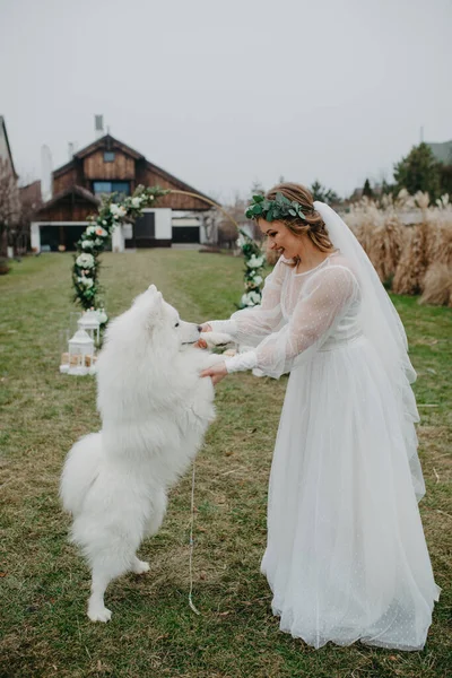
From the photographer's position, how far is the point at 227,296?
15.2 meters

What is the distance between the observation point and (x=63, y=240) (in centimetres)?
3756

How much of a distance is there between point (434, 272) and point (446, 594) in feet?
37.7

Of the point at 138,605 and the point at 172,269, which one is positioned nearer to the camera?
the point at 138,605

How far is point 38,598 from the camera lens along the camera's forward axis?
312 centimetres

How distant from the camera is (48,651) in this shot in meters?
2.72

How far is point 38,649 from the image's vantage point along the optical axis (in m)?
2.73

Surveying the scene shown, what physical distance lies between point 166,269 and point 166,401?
21.0m

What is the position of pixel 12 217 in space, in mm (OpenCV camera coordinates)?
(-10903, -6218, 27750)

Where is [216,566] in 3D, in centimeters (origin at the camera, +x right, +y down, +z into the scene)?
(-6, 146, 347)

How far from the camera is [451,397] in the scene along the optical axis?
691 centimetres

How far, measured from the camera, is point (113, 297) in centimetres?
1472

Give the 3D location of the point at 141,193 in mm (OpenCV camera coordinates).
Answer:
(-1411, -2434, 9086)

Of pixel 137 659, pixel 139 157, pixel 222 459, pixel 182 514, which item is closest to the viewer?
pixel 137 659

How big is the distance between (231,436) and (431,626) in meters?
2.94

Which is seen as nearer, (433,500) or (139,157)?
(433,500)

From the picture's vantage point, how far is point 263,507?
419 cm

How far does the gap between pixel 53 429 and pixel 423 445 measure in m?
3.77

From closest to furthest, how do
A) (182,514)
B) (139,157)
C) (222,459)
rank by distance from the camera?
(182,514)
(222,459)
(139,157)

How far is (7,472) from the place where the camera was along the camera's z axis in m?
4.65

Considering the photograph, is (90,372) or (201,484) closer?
(201,484)

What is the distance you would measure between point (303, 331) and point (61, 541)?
2310 mm

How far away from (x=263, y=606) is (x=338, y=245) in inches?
81.1
